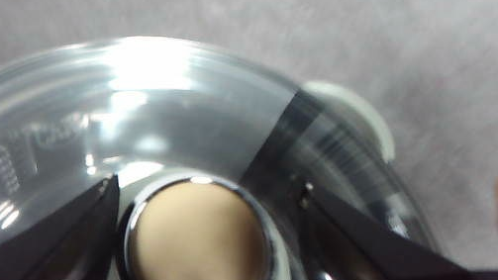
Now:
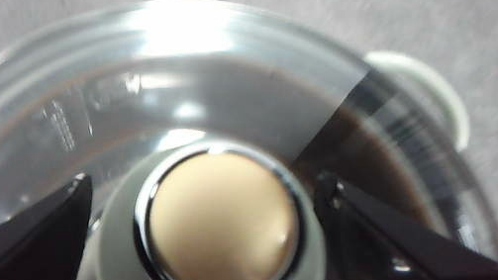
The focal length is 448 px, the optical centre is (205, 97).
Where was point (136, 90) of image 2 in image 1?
[84, 126]
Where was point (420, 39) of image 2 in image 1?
[338, 66]
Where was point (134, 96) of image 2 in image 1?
[83, 132]
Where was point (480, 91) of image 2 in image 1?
[393, 111]
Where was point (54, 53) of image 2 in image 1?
[1, 94]
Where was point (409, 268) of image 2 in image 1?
on the gripper
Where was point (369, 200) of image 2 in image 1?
on the gripper
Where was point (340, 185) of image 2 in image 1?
on the gripper
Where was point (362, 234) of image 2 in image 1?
on the gripper
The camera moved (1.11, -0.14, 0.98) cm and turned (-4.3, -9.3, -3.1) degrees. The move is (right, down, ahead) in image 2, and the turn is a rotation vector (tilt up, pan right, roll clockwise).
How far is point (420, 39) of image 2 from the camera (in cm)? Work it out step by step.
In image 1: (338, 66)
Lens distortion: small
With the camera's turn undone = (338, 66) rotated by (4.3, 9.3, 3.1) degrees = (426, 39)
Parallax in x = 426 - 420 = 6 px, too small to triangulate
Depth: about 40.8 cm
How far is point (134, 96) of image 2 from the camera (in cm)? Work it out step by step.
In image 1: (83, 132)
Lens distortion: small
With the camera's turn undone = (83, 132) rotated by (4.3, 9.3, 3.1) degrees = (158, 93)
Parallax in x = 158 - 134 = 24 px
Pixels from centre = 158 - 205 = -47 px
Depth = (focal length * move right - pixels from centre * move ahead) / parallax = (448 * 1.11 - (-47) * 0.98) / 24 = (497.28 - (-46.06)) / 24 = 543.34 / 24 = 22.6 cm
